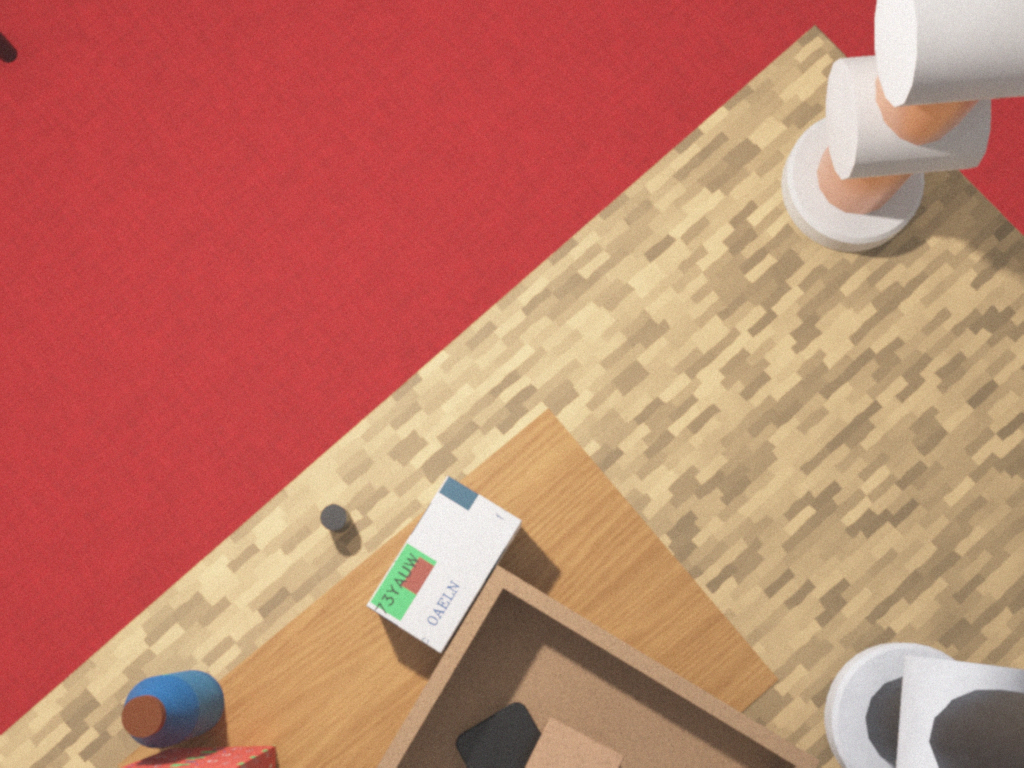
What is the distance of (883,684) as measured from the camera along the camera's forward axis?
1.149m

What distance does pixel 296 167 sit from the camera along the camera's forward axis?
2.077m

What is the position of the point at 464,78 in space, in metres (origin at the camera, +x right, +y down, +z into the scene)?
(-0.072, -0.465, 2.100)

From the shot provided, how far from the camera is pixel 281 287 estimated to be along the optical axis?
2.046 meters

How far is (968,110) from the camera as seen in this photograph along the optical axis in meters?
0.993

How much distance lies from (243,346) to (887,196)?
1.120 m

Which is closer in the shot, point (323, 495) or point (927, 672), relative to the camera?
point (927, 672)

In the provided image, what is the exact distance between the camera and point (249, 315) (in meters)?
2.039

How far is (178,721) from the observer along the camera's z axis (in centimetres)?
105.1

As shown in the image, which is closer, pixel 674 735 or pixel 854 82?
pixel 854 82

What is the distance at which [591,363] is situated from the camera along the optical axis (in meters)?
1.230

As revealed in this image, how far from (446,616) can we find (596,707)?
0.532ft

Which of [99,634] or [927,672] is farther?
[99,634]

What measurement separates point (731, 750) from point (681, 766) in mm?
45

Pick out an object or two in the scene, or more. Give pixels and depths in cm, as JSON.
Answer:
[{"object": "box", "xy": [445, 564], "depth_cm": 112.9}]

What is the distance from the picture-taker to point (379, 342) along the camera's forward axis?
203.2cm

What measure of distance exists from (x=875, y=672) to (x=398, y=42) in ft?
4.314

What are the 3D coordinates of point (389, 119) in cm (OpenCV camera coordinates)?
(-18.6, -40.1, 208.9)
